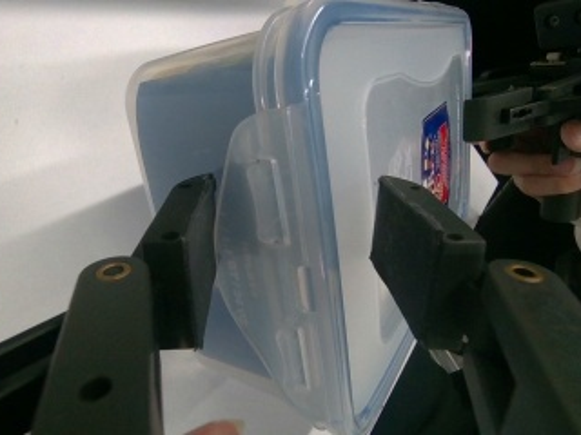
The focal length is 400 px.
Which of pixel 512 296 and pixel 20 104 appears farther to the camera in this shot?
pixel 20 104

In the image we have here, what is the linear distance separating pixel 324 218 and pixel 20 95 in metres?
0.14

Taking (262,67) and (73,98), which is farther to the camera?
(73,98)

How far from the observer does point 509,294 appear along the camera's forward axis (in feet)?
0.22

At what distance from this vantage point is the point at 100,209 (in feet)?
0.52

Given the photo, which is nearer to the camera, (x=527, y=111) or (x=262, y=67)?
(x=262, y=67)

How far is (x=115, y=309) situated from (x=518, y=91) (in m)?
0.25

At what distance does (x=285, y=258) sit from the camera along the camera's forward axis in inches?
4.10

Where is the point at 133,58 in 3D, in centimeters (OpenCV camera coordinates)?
(-8.4, -8.5, 20.6)

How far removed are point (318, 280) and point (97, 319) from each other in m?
0.06

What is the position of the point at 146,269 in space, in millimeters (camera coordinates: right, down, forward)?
(-28, 10, 74)

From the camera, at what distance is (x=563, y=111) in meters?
0.24

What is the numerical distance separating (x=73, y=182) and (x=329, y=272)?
116 mm

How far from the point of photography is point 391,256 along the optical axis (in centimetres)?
10.4

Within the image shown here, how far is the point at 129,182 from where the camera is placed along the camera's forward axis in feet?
0.57

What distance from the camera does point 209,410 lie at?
0.506ft

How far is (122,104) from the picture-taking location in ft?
0.62

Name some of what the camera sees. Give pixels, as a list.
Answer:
- blue-rimmed lid [380, 100]
- clear plastic container [358, 182]
